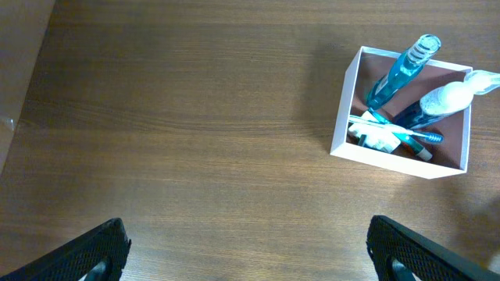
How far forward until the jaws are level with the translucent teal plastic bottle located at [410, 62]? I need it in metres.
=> around 0.334 m
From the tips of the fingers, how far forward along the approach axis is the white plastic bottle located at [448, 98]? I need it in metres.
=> around 0.310 m
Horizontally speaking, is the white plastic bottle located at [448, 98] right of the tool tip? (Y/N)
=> Y
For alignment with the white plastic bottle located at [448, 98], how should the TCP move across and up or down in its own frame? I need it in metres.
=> 0.307 m right, 0.040 m down
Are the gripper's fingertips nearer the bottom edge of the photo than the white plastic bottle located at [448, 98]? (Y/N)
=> Y
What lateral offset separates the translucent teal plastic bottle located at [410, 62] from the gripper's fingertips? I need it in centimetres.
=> 24.7 cm right
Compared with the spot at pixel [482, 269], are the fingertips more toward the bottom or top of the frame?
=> top
